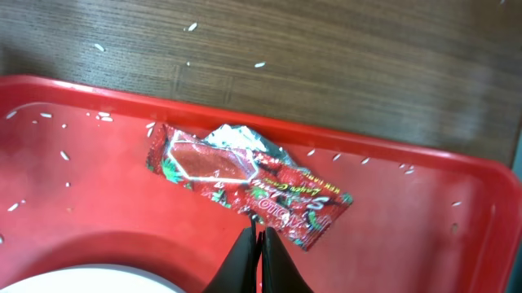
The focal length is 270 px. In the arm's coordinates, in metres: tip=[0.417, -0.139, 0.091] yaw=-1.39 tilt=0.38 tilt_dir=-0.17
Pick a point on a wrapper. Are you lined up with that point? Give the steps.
Wrapper: at (236, 169)
Where the gripper would land: (243, 185)
Offset right in the picture ≈ -0.004 m
Offset up in the picture ≈ 0.011 m
Picture right, in the arm's axes = (cos(yaw), sin(yaw)) = (cos(-1.39), sin(-1.39)) = (0.180, -0.984)
Picture up, in the arm's axes = (-sin(yaw), cos(yaw)) = (0.984, 0.180)
Move = offset right * picture right + offset up * picture up = -0.004 * (0.180, -0.984) + 0.011 * (0.984, 0.180) = (0.010, 0.006) m
New position = tip + move = (0.417, -0.139) + (0.010, 0.006) = (0.427, -0.133) m
Length of the move = sqrt(0.010^2 + 0.006^2) = 0.012 m
Lined up (within 0.02 m)? 0.012 < 0.02, so yes
